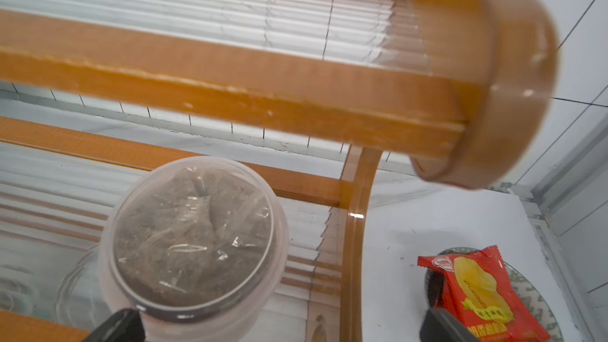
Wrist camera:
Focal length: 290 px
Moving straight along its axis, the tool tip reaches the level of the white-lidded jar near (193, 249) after 31 millimetres.
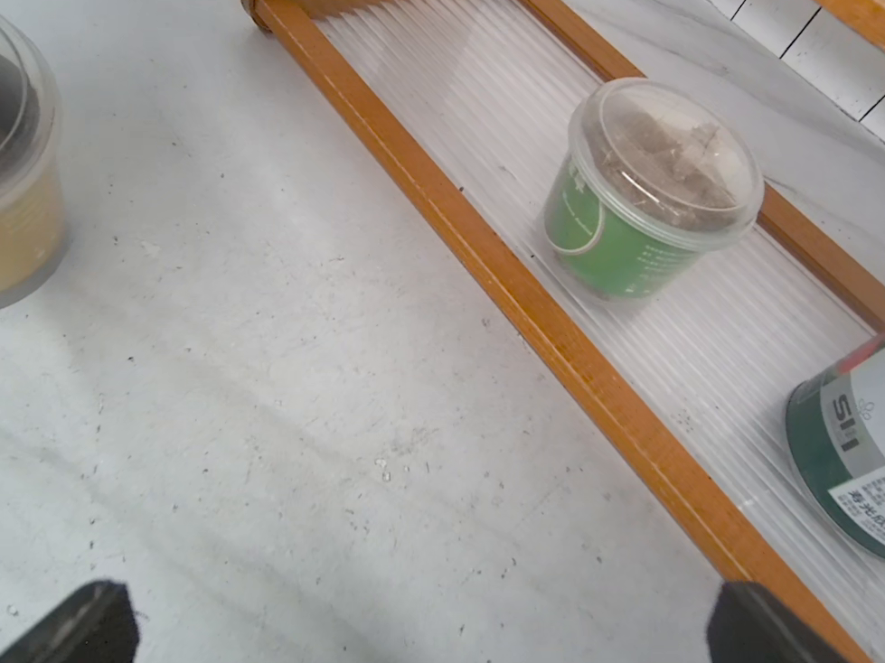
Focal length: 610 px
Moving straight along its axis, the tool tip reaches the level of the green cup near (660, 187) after 154 millimetres.
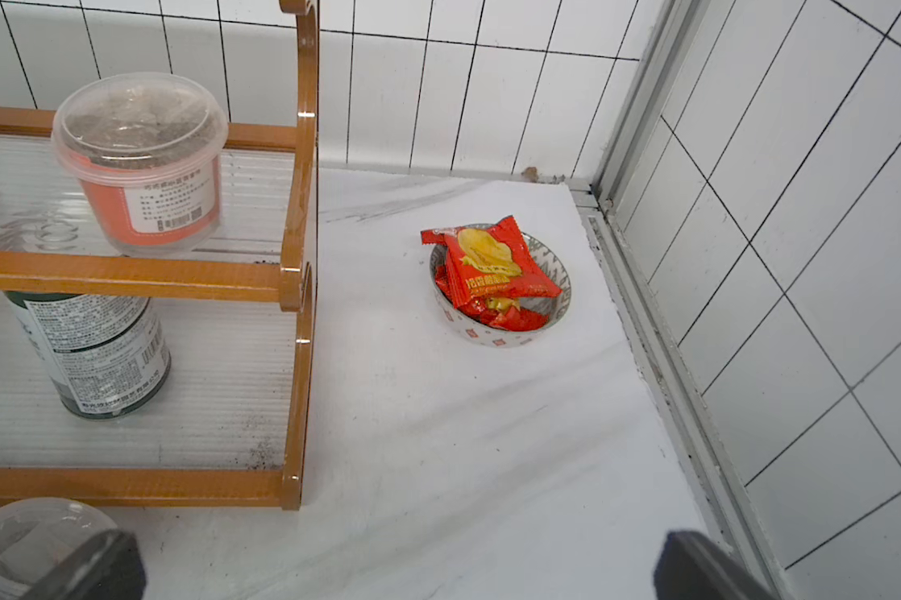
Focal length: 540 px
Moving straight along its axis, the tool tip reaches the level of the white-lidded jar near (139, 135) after 189 millimetres.
